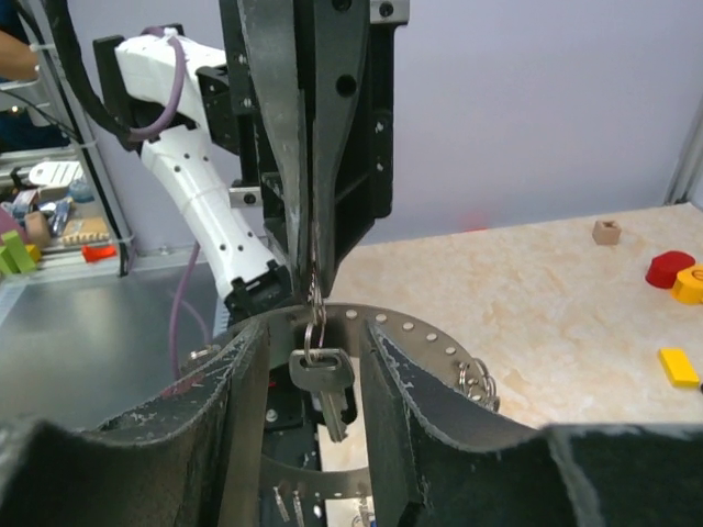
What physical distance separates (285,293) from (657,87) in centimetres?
71.5

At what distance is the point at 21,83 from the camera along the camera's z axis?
0.63 m

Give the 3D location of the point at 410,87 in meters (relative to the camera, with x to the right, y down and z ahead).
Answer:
(0.089, -0.271, 0.736)

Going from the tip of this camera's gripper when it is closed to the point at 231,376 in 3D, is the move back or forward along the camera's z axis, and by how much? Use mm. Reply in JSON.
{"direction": "back", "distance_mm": 52}

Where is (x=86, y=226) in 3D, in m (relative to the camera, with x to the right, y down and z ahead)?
(-0.521, -0.072, 0.902)

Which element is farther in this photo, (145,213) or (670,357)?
(145,213)

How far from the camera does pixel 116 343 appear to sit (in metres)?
0.66

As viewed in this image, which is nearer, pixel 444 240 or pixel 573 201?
pixel 444 240

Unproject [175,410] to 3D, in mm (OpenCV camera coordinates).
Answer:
(-30, 25, 78)

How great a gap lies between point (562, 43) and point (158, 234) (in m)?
0.72

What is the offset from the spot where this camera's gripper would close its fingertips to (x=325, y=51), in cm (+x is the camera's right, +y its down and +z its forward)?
(0.2, -9.9, 2.5)

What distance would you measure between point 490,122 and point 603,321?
0.35m

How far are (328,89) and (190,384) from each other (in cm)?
12.3

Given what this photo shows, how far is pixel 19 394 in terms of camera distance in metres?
0.59

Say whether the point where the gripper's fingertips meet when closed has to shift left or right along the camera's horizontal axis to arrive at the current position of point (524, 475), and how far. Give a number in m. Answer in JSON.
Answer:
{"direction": "right", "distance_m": 0.026}

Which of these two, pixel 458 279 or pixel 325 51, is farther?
pixel 458 279

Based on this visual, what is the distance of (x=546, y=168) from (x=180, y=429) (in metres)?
0.89

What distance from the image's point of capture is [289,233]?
18.0 cm

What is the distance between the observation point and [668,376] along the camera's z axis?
1.882ft

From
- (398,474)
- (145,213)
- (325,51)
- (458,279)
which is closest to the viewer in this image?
(398,474)

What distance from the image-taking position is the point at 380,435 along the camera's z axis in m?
0.10

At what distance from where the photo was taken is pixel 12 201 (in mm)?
1060

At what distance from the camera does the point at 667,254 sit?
0.71 m

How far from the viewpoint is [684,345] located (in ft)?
2.00

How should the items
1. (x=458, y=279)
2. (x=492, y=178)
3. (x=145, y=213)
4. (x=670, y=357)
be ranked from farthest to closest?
(x=492, y=178), (x=145, y=213), (x=458, y=279), (x=670, y=357)

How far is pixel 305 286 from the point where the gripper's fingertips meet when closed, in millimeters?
35

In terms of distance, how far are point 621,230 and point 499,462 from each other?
84.7cm
